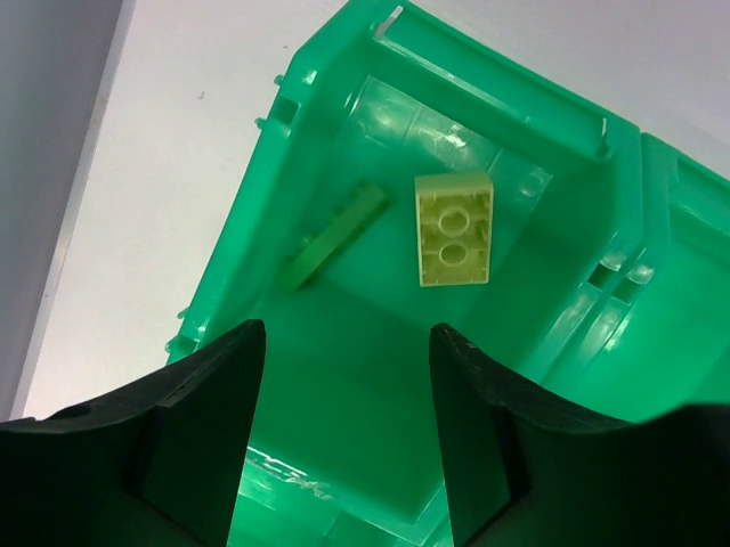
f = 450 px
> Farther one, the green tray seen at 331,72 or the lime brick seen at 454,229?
lime brick
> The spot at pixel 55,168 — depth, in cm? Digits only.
23.8
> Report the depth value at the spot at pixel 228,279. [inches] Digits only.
6.0
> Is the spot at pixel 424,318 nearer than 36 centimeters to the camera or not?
yep
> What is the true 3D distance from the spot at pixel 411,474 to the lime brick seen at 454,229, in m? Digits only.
0.101
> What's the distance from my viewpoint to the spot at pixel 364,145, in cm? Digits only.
20.5
